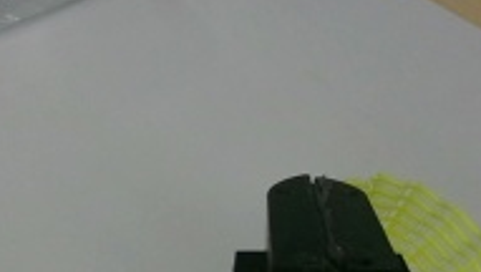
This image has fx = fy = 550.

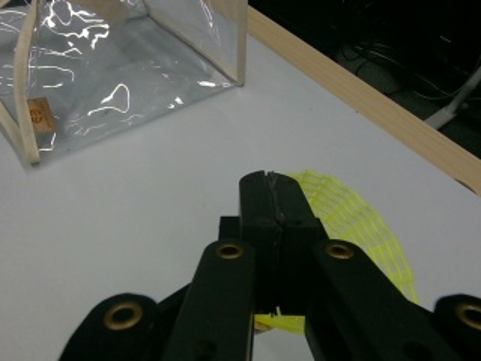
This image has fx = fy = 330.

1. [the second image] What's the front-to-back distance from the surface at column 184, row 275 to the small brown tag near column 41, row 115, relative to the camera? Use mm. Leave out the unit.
46
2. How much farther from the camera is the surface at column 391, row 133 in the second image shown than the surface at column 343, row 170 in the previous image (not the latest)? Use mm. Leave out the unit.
124
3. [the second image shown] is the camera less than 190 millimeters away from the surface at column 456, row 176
Nope.
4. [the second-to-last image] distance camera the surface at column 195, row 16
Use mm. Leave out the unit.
376
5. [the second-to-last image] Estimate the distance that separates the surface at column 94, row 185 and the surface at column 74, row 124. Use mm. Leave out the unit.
44
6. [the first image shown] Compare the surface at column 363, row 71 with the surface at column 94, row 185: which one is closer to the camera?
surface at column 94, row 185
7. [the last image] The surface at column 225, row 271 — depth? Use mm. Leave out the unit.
68
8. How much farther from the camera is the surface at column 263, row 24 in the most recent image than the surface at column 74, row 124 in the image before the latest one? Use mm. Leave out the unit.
244
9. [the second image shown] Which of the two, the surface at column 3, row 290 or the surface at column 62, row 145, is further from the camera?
surface at column 62, row 145
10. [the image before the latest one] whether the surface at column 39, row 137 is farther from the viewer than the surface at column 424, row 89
Nope.
